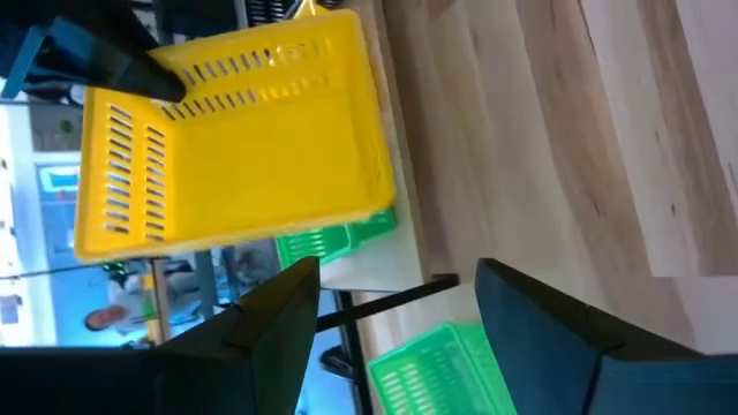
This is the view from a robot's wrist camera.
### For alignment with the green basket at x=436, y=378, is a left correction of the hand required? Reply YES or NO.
NO.

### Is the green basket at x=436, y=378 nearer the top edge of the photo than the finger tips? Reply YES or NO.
NO.

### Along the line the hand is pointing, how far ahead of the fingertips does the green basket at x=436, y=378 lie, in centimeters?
21.6 cm.

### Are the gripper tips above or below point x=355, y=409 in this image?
Above.

